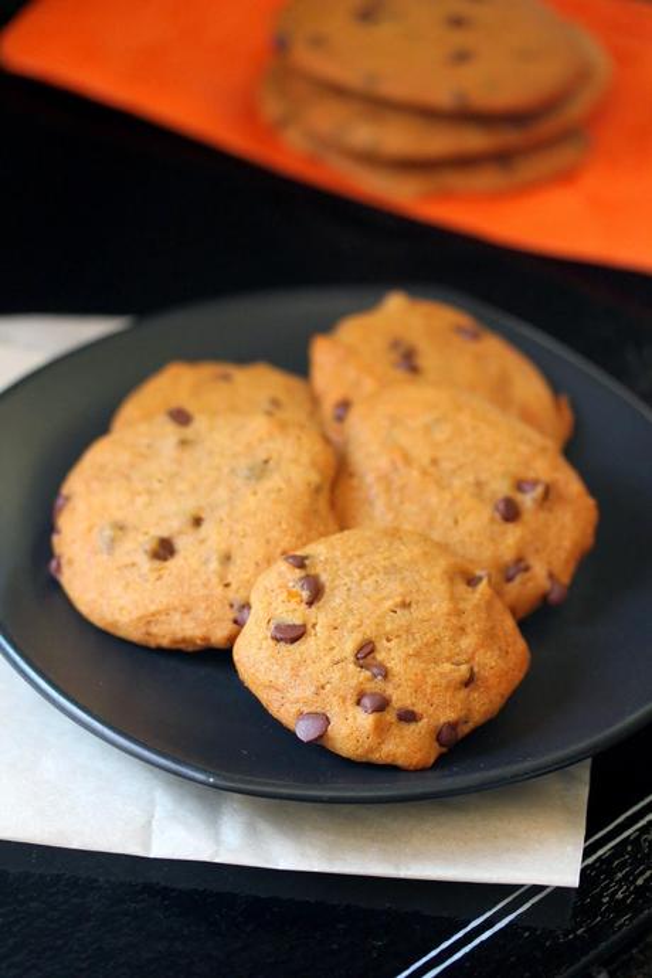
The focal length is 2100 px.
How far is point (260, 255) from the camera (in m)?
0.742
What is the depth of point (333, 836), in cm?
50.4
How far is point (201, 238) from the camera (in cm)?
74.7
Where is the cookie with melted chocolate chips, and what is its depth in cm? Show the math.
Location: (379, 647)
Edges: (243, 630), (526, 669)
Size in the image = √((526 - 243)² + (669 - 630)²) = 286 px
Actual size ≈ 6.8 cm
Distance = focal length × actual size / size in the image = 2100 × 6.8 / 286 = 49.9 cm
